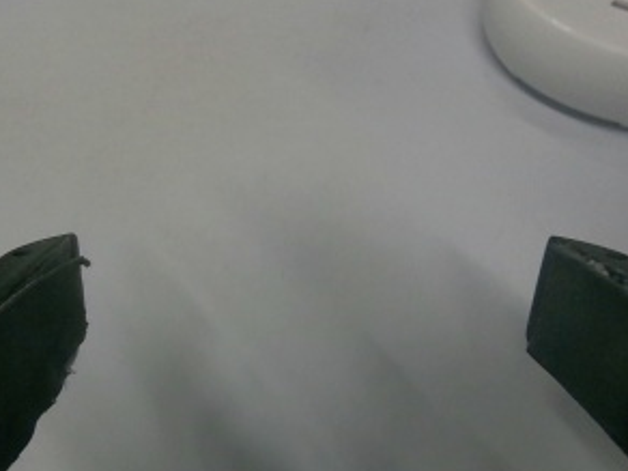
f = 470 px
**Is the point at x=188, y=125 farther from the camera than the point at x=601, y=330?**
Yes

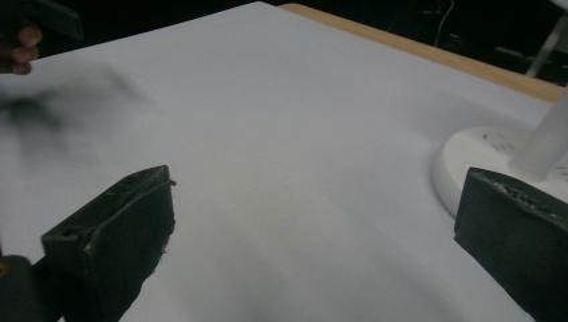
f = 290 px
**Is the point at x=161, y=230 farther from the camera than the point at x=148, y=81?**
No

